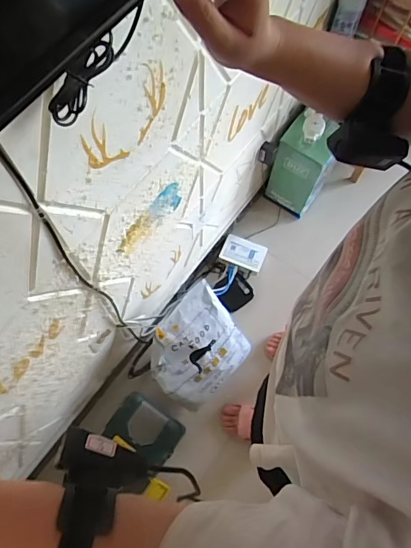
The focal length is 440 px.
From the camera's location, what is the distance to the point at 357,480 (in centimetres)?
23.9

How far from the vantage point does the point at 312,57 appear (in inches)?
13.99

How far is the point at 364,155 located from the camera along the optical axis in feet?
1.270

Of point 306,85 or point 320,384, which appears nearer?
point 320,384

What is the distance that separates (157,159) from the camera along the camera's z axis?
29.56 inches

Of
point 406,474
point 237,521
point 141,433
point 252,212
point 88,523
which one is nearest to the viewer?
point 406,474

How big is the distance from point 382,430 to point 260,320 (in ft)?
4.512

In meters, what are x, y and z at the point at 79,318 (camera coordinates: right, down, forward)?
(-0.250, 0.087, 0.865)

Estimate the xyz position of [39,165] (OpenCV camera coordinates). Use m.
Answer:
(-0.193, -0.126, 0.506)

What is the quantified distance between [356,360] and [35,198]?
0.427m

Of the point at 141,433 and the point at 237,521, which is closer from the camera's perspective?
the point at 237,521

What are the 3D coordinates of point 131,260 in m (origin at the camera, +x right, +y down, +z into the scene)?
(-0.156, -0.028, 0.922)

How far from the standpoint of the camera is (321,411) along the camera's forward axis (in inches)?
12.61

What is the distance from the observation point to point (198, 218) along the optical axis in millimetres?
1129

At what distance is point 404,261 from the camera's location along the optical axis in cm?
27.8

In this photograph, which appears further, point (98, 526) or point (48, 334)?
point (48, 334)

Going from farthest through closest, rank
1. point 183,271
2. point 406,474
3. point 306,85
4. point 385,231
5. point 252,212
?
point 252,212 → point 183,271 → point 306,85 → point 385,231 → point 406,474

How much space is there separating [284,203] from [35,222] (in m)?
1.087

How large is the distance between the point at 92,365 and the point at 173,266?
33.3cm

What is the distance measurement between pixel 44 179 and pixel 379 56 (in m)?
0.385

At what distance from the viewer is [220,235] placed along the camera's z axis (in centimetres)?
142.8

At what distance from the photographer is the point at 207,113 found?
807 mm

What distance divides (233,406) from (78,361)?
0.504 meters
